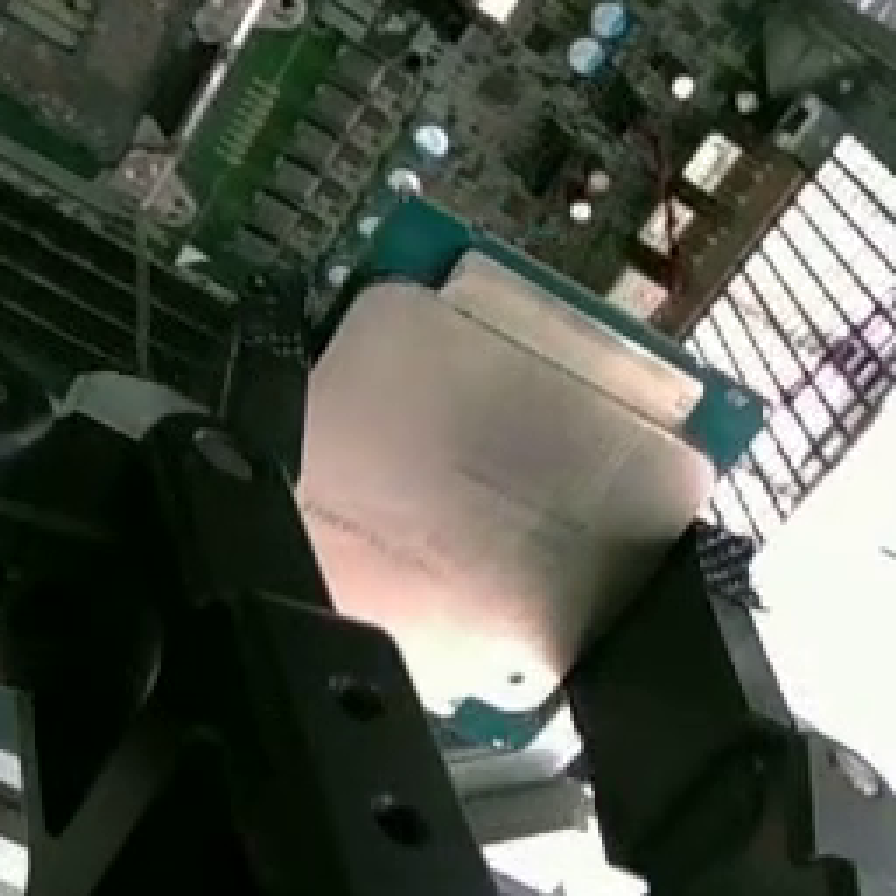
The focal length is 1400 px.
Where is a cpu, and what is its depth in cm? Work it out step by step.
Pixel: (495, 460)
Endpoints: (313, 364), (642, 584)
Apparent size = sqrt((642 - 313)^2 + (584 - 364)^2) = 396 px
Real size ≈ 4.2 cm
Distance from the camera = focal length * real size / apparent size = 1400 * 4.2 / 396 = 14.8 cm
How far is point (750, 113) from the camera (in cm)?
32.8
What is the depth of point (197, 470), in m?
0.106
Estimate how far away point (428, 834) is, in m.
0.078
